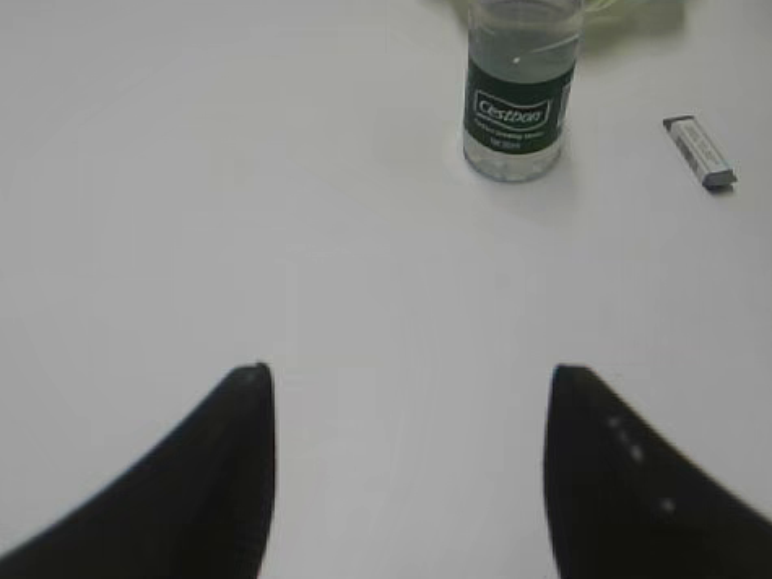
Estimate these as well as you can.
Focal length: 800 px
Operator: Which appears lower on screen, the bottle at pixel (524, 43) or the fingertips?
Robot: the fingertips
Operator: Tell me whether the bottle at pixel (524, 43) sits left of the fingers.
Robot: no
